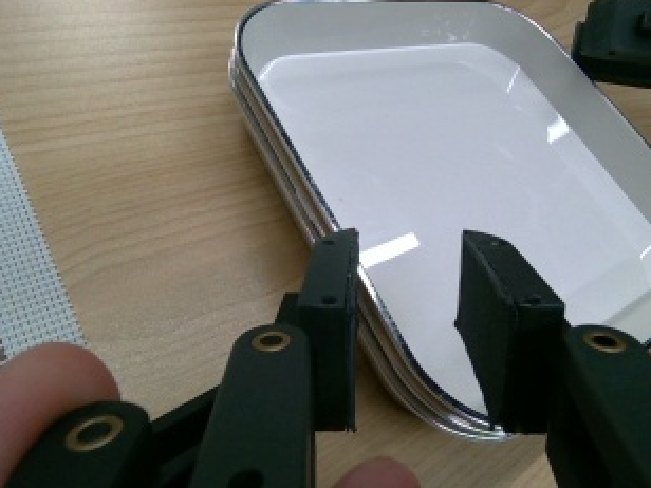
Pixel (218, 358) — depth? 0.121 m, roughly.
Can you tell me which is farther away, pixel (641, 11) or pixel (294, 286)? Probably pixel (641, 11).
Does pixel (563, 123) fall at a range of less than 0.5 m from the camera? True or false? True
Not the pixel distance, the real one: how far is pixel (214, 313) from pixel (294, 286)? Around 0.024 m.
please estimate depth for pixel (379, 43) The camera is 0.193 m from pixel (379, 43).
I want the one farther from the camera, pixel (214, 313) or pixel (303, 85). Farther: pixel (303, 85)
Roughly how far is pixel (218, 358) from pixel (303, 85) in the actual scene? Close to 0.106 m.
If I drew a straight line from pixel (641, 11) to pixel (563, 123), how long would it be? I get 0.055 m.
